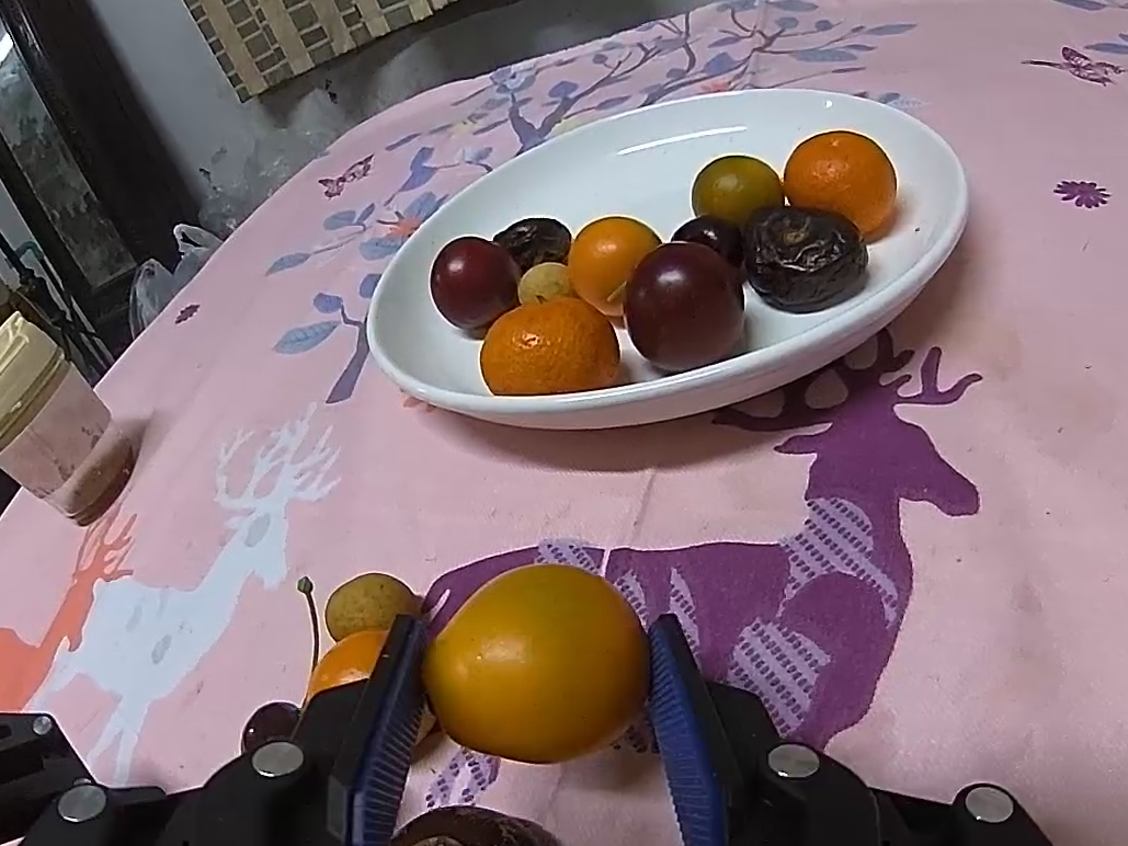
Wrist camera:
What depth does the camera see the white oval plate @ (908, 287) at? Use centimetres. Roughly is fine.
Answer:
17 centimetres
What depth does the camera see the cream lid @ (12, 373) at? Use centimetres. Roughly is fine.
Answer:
29 centimetres
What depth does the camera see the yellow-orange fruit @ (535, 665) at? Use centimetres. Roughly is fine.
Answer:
11 centimetres
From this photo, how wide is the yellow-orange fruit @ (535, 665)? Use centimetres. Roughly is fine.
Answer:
4 centimetres
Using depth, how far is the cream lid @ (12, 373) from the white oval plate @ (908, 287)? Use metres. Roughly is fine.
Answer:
0.42 metres
